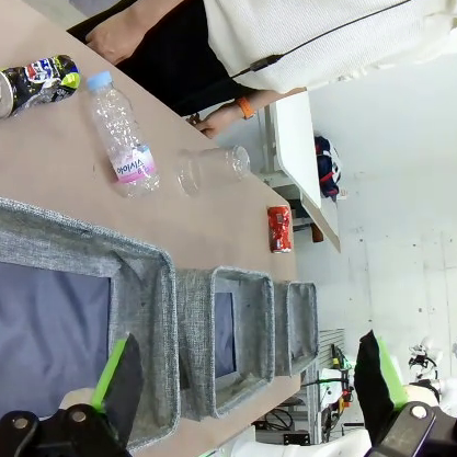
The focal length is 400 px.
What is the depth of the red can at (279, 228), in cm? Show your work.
Physical span ≈ 12.5 cm
Edges: (279, 206), (279, 252)
Span in pixels = 252 − 206 = 46 px
Distance from the camera = focal length × physical span / span in pixels = 400 × 12.5 / 46 = 108.7 cm
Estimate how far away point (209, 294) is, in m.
0.529
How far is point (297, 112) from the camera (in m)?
1.656
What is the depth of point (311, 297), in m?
1.110
